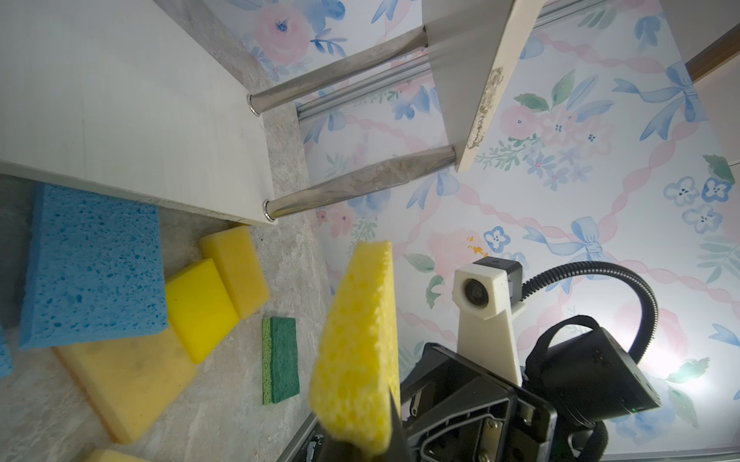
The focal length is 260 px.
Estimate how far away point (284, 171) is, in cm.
60.1
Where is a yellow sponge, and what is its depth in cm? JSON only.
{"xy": [227, 246], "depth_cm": 34.0}
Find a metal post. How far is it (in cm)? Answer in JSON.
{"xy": [394, 49], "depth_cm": 34.9}
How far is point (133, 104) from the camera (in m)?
0.218
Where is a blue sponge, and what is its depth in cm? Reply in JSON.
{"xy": [93, 275], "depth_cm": 19.2}
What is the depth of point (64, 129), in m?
0.170
